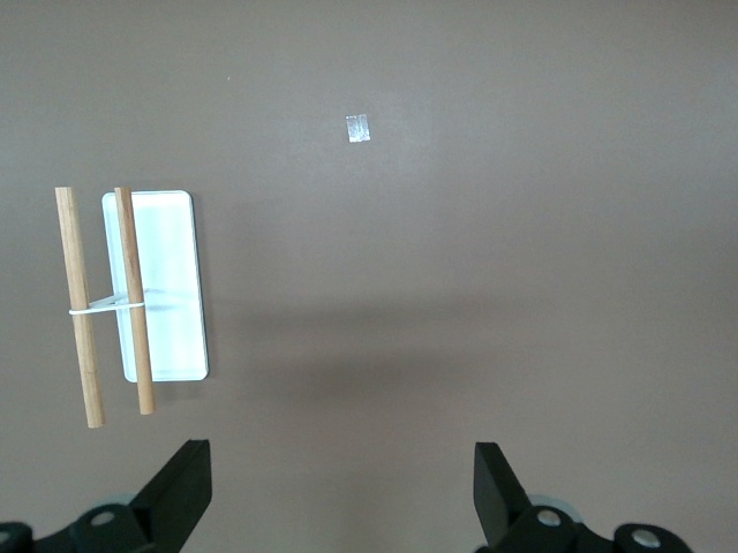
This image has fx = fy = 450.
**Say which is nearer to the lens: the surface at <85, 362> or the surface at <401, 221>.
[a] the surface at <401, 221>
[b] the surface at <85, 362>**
[b] the surface at <85, 362>

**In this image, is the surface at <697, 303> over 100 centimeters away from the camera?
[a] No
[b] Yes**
[a] No

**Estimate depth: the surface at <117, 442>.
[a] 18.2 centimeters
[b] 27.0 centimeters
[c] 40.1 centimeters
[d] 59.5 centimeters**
[d] 59.5 centimeters

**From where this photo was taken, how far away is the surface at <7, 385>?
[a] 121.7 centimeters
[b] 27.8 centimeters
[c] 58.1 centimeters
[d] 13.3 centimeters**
[c] 58.1 centimeters

